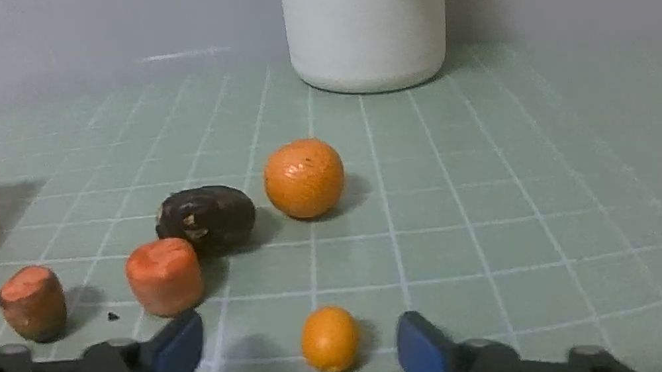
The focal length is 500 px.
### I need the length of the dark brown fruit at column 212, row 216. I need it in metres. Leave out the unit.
0.043

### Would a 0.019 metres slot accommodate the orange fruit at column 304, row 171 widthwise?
No.

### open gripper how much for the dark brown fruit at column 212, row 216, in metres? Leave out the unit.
0.028

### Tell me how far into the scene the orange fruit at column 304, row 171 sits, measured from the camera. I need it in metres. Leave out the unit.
0.219

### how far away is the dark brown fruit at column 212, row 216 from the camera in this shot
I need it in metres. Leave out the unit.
0.203

